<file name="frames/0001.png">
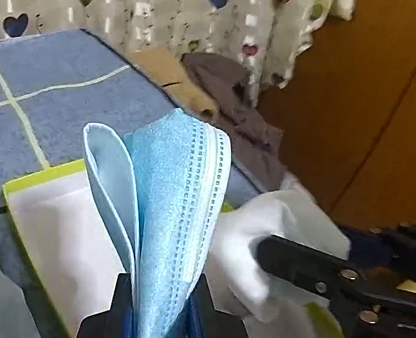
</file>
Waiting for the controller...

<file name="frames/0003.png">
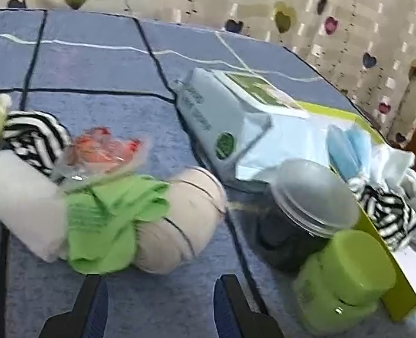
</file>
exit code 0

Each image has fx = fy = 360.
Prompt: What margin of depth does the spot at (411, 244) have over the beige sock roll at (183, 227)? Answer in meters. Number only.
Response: 0.135

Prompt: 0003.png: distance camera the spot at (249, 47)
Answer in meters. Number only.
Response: 0.670

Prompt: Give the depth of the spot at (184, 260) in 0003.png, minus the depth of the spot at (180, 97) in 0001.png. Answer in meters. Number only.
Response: -0.361

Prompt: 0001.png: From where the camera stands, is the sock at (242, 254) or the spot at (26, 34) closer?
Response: sock at (242, 254)

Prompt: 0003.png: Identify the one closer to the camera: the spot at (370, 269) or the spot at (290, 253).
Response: spot at (370, 269)

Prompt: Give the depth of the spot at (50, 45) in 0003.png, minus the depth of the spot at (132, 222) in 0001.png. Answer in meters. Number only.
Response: 0.335

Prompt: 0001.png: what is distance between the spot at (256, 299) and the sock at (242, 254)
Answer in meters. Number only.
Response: 0.024

